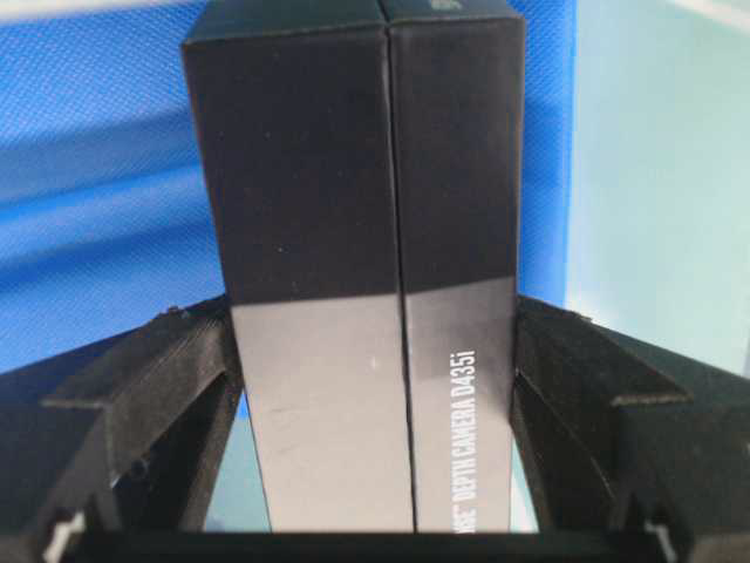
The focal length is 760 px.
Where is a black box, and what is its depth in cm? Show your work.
Pixel: (290, 280)
Edges: (222, 270), (397, 261)
Span in the image = √((397 − 222)² + (270 − 261)²) = 175 px
Physical span ≈ 3.0 cm
Distance = focal length × physical span / span in the image = 760 × 3.0 / 175 = 13.0 cm
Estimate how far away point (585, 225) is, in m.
0.23
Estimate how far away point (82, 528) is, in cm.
9.6
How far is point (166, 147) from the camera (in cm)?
21.8
